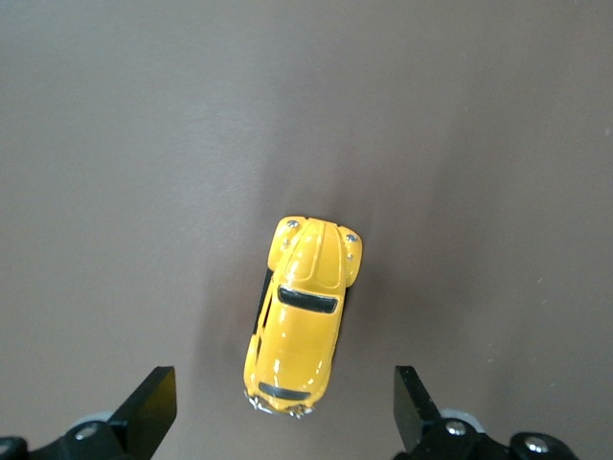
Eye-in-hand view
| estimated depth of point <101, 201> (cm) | 20.3 |
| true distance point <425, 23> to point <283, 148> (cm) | 10.3 |
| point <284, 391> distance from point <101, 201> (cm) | 14.2 |
